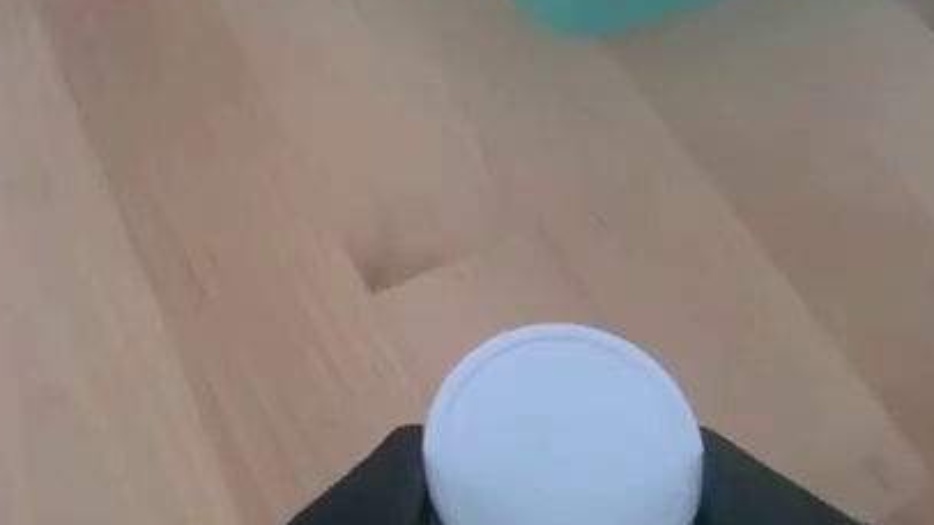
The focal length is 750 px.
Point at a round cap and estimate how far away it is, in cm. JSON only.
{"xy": [562, 443], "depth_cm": 9.4}
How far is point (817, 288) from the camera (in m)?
0.188
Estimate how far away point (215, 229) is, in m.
0.191
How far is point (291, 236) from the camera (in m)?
0.191
